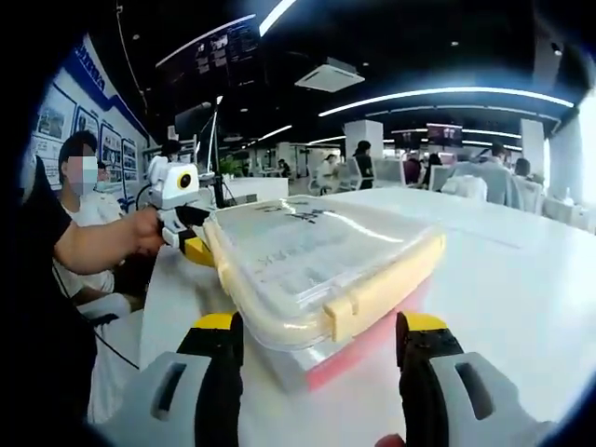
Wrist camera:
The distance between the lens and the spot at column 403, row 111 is 4.14 metres.
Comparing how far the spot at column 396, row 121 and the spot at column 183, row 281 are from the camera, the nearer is the spot at column 183, row 281.
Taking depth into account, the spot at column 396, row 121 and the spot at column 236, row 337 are 5.46 metres apart.
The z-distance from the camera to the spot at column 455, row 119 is 3.43 metres.
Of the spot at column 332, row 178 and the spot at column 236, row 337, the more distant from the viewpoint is the spot at column 332, row 178.
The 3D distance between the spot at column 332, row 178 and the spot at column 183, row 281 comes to 3.83 metres.
